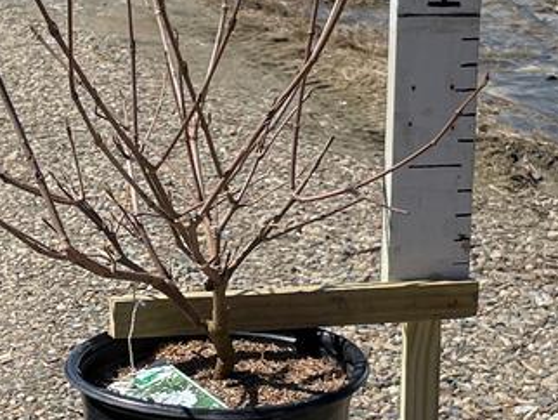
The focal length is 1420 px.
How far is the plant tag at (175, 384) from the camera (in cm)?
216.4
